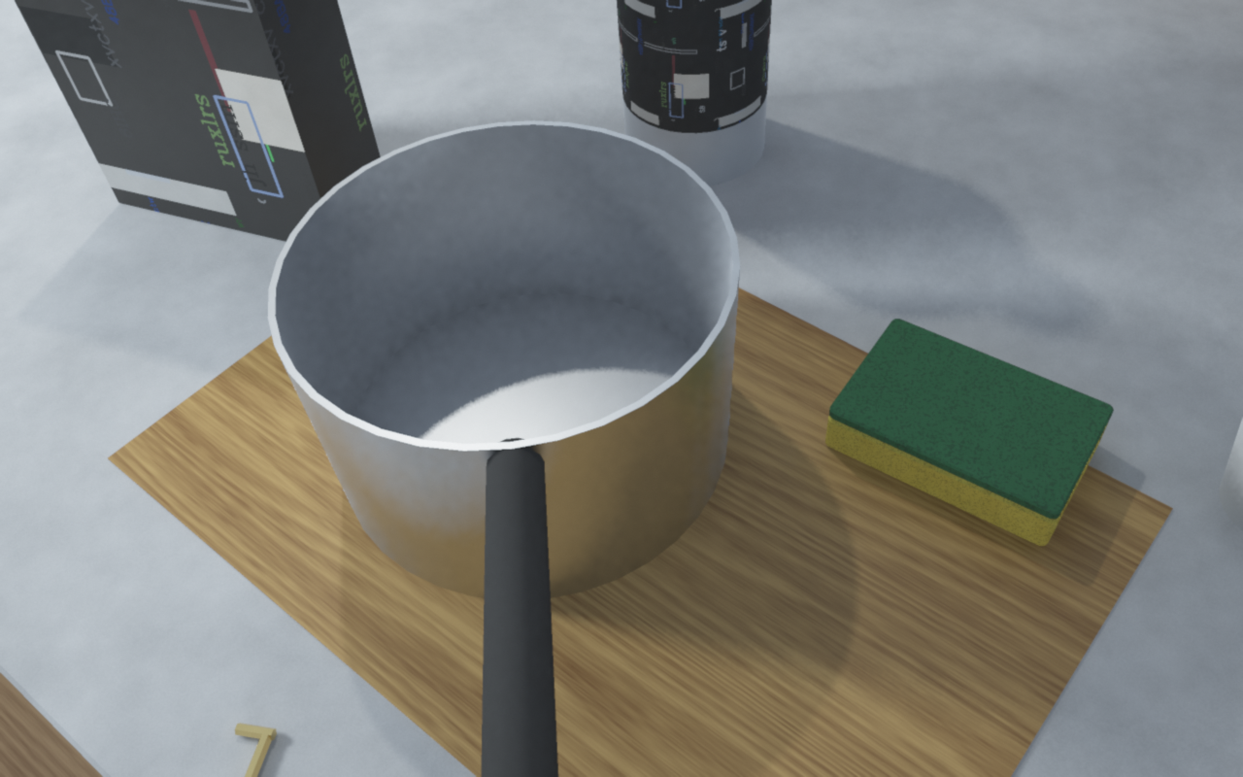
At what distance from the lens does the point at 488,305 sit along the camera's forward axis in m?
0.612

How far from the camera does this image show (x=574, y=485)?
0.432 m

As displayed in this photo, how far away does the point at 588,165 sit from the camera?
54.4 cm

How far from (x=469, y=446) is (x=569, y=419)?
0.499ft

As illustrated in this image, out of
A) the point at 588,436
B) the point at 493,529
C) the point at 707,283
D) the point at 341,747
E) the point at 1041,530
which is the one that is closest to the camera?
the point at 493,529

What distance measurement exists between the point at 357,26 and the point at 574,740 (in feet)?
1.891

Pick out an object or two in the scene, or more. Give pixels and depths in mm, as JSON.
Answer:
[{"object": "sponge", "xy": [968, 428], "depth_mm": 508}]

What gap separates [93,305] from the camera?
63.8 cm

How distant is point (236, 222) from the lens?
667mm

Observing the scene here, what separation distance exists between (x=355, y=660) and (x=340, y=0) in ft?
1.831

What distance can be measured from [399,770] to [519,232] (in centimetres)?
27.5

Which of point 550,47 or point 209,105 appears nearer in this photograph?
point 209,105

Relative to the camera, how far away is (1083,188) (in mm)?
655

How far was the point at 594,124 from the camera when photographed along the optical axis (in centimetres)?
72.3

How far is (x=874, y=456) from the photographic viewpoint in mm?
523

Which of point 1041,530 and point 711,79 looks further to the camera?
point 711,79

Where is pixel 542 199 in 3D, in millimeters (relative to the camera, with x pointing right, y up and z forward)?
(-41, 97, 567)

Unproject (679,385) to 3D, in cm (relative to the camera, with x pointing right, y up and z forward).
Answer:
(2.2, 0.1, 42.6)
